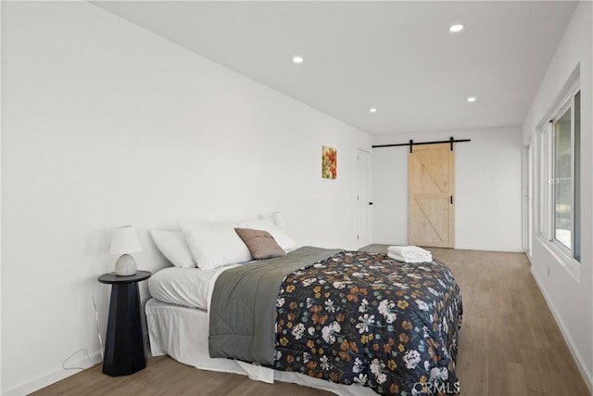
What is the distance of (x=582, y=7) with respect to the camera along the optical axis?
8.71 ft

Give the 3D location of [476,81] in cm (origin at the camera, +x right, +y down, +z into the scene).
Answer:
(215, -140, 472)

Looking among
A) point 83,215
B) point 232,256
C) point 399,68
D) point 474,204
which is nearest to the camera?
point 83,215

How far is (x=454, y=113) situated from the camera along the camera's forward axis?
21.8 ft

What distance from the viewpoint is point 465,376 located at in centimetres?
264

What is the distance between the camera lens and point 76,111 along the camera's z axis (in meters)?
2.76

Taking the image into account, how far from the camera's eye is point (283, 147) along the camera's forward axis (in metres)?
5.34

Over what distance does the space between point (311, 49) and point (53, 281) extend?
2.81m

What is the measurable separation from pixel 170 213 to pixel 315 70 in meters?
2.15

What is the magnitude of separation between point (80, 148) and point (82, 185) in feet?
0.85

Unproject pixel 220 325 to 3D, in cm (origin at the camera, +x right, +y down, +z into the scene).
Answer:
(-52, 88, 273)

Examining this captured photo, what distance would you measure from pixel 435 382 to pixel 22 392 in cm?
246

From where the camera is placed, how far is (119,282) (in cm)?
268

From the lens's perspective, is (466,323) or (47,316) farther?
(466,323)

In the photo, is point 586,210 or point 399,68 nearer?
point 586,210

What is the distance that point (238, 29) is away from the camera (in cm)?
324

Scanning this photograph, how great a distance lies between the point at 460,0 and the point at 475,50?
3.59 ft

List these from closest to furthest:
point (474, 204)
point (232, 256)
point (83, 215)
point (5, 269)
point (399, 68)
1. point (5, 269)
2. point (83, 215)
3. point (232, 256)
4. point (399, 68)
5. point (474, 204)

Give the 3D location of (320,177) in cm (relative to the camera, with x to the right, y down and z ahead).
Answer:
(38, -33, 633)

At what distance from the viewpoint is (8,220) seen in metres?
2.38

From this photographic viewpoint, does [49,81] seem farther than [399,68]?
No

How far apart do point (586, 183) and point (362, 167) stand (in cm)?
588

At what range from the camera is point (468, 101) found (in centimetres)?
578
